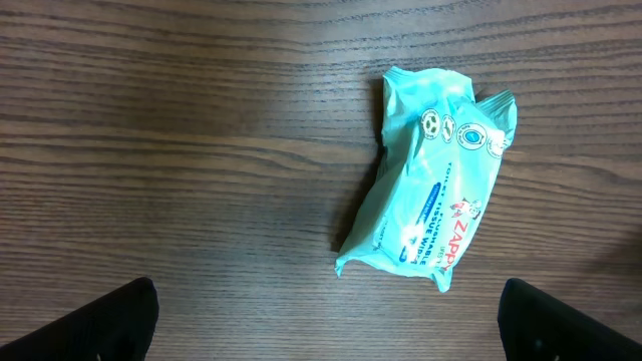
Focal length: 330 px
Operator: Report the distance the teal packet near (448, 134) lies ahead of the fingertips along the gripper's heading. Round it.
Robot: 0.08 m along the approach axis.
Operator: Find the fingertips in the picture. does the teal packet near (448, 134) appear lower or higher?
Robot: The teal packet near (448, 134) is higher in the picture.
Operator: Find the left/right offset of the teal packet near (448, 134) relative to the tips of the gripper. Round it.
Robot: Roughly 0.06 m right for the teal packet near (448, 134).
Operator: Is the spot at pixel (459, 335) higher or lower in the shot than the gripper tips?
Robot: The spot at pixel (459, 335) is lower in the shot.
